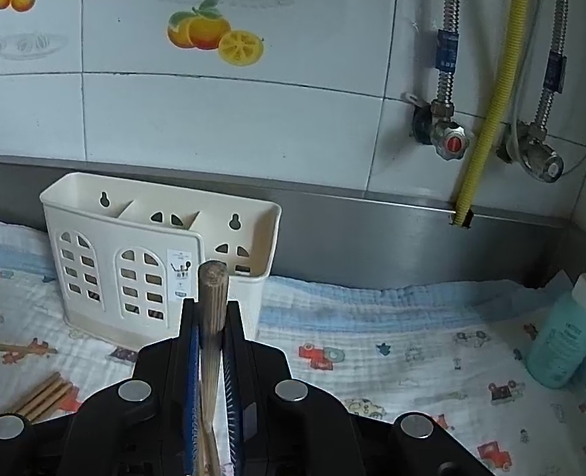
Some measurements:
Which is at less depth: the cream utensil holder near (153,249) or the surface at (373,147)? the cream utensil holder near (153,249)
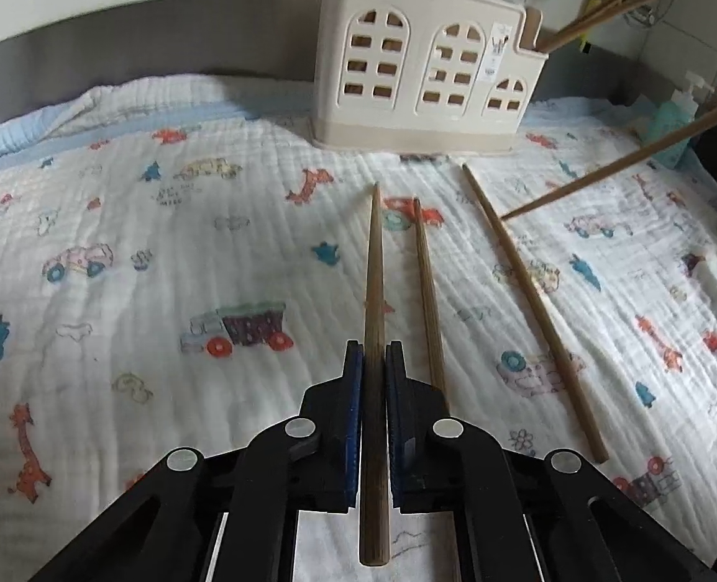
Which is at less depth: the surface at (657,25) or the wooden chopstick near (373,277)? the wooden chopstick near (373,277)
